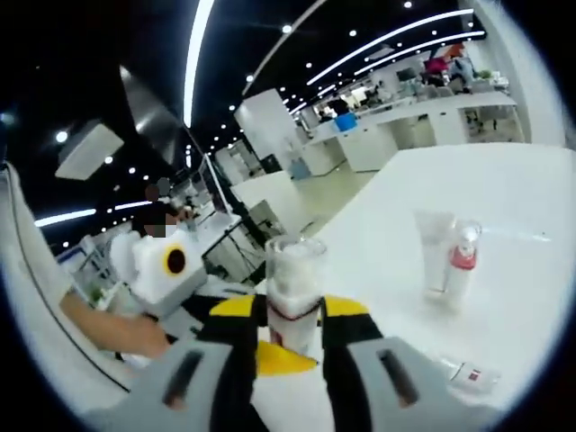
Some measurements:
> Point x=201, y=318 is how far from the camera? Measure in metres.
0.16 m
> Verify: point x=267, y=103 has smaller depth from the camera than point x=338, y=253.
no
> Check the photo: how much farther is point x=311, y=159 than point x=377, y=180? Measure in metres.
3.00 m
